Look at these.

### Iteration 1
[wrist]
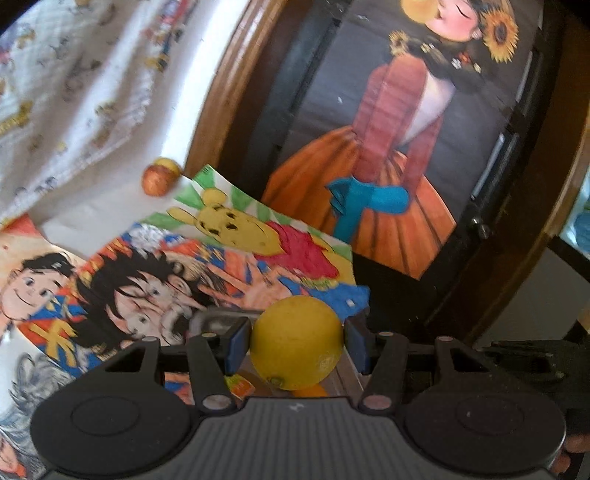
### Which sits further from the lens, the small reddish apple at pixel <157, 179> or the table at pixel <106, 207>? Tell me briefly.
Probably the small reddish apple.

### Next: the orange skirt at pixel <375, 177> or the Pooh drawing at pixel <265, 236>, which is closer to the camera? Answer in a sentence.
Pretty sure it's the Pooh drawing.

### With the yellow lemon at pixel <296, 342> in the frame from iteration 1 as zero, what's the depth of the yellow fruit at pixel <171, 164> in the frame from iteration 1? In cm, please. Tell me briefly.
Roughly 37.5 centimeters farther from the camera.

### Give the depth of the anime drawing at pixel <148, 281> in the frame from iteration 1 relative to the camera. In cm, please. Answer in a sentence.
The camera is 29.0 centimeters from the anime drawing at pixel <148, 281> in the frame from iteration 1.


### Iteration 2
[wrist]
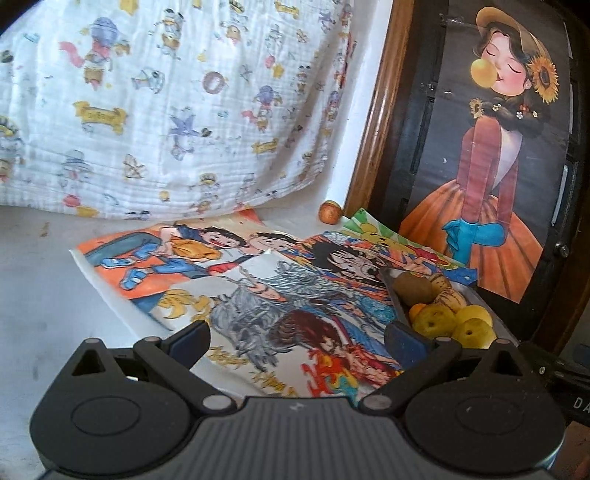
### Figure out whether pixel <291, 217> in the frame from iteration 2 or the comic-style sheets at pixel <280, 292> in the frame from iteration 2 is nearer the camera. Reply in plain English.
The comic-style sheets at pixel <280, 292> in the frame from iteration 2, by the look of it.

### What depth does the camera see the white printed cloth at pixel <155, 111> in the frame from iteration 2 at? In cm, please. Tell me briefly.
27.0 centimeters or so.

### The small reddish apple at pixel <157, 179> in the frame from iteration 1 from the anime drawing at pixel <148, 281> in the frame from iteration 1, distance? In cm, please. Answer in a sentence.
My estimate is 24.2 centimeters.

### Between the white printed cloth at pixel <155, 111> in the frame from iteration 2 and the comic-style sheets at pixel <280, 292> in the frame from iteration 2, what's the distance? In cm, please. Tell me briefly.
approx 27.4 centimeters

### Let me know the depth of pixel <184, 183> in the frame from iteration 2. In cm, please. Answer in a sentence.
Its depth is about 35.1 centimeters.

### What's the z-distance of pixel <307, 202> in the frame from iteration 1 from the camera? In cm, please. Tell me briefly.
Looks like 79.7 centimeters.

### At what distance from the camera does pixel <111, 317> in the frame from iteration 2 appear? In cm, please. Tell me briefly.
19.6 centimeters.

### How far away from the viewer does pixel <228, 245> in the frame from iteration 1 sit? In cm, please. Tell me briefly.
42.0 centimeters or so.

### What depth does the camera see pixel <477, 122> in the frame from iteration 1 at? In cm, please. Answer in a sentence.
The camera is 62.4 centimeters from pixel <477, 122> in the frame from iteration 1.

